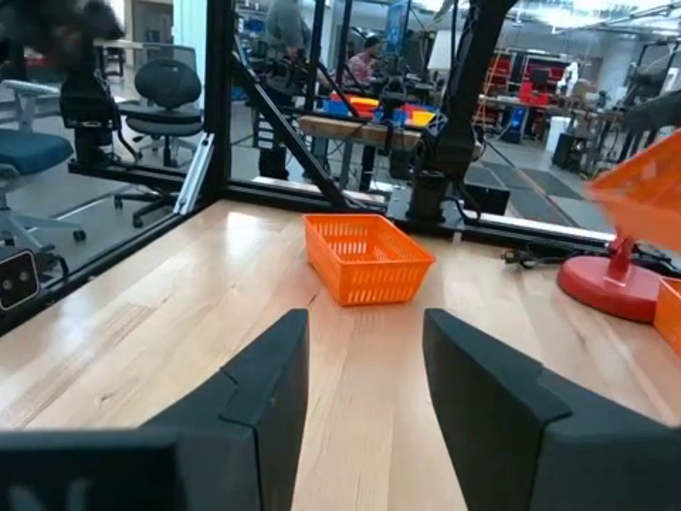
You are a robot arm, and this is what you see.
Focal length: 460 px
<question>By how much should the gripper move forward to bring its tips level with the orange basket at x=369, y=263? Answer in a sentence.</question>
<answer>The orange basket at x=369, y=263 is 349 millimetres ahead.</answer>
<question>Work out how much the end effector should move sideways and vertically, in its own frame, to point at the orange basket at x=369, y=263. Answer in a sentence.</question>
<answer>Move 29 millimetres right and 119 millimetres down.</answer>
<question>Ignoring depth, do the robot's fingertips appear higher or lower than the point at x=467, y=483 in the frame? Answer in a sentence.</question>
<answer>In the frame, the robot's fingertips appear higher than the point at x=467, y=483.</answer>
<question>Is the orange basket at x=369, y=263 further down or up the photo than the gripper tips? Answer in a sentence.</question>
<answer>The orange basket at x=369, y=263 is further up in the photo.</answer>
